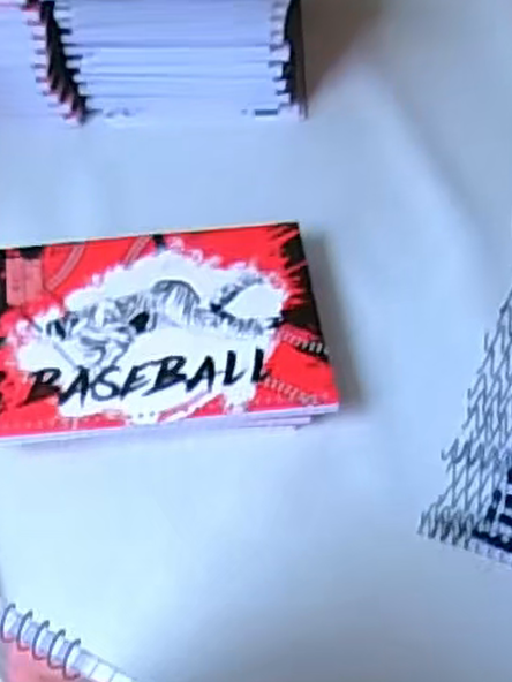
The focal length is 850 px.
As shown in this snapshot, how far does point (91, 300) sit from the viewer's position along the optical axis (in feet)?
1.703

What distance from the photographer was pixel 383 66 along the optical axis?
2.299 feet

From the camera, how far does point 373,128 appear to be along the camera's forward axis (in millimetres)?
649

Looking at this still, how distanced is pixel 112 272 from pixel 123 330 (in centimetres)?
4.7

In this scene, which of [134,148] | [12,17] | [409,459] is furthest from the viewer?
[134,148]

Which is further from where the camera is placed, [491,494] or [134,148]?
[134,148]

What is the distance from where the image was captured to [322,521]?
45.3 centimetres

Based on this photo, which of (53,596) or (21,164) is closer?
(53,596)

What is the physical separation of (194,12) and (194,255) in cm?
18.3

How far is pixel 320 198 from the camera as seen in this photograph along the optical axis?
0.614 metres

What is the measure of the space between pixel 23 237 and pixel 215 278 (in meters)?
0.149

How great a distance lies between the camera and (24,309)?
514 mm

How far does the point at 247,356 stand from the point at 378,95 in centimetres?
28.3

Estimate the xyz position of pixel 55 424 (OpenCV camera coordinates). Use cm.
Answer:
(-11.2, 4.7, 46.3)

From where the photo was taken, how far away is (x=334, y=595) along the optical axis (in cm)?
43.3

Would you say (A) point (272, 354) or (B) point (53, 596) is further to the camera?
(A) point (272, 354)

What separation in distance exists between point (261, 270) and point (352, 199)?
0.109 meters

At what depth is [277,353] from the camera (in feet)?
1.621

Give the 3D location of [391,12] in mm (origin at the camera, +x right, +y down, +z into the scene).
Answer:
(107, -263, 737)

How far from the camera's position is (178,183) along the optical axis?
0.626 metres

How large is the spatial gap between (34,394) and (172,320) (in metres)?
0.094

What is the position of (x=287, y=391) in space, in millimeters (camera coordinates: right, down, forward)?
(17, 29, 473)

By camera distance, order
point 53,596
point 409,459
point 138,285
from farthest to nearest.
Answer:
point 138,285 > point 409,459 > point 53,596
